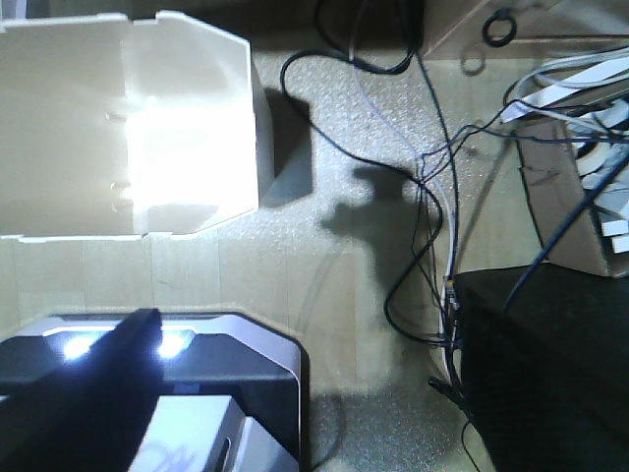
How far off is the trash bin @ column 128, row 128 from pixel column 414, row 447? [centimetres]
about 75 centimetres
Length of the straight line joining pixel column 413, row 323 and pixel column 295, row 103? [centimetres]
about 45 centimetres
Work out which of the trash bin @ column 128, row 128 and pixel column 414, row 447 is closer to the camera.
the trash bin @ column 128, row 128
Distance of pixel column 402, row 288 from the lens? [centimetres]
about 89 centimetres
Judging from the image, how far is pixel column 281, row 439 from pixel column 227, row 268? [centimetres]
about 30 centimetres
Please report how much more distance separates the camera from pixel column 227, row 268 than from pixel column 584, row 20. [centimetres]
about 27 centimetres
